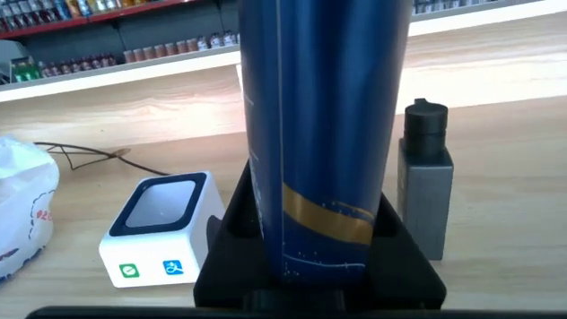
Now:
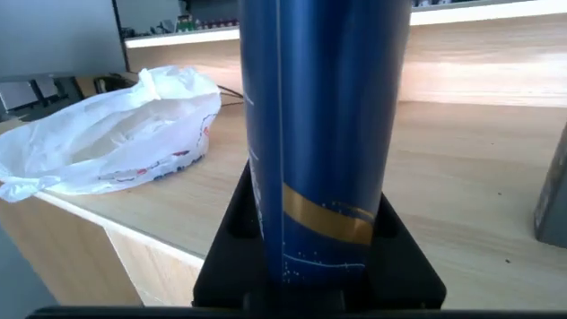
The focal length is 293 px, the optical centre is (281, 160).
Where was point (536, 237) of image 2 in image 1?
hidden
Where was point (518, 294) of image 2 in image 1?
out of view
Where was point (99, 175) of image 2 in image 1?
out of view
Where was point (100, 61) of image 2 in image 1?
out of view
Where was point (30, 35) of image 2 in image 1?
out of view
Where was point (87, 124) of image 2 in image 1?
out of view
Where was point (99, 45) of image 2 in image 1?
out of view
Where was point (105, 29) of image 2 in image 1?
out of view
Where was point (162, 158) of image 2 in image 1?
out of view
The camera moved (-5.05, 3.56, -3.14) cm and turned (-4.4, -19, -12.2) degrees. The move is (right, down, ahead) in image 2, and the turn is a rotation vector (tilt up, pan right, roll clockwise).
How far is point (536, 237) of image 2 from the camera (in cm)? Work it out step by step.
In image 1: hidden, so can't triangulate
Depth by eye ≈ 21.6 cm
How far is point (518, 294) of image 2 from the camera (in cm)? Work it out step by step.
In image 1: out of view, so can't triangulate
Depth by eye ≈ 18.2 cm
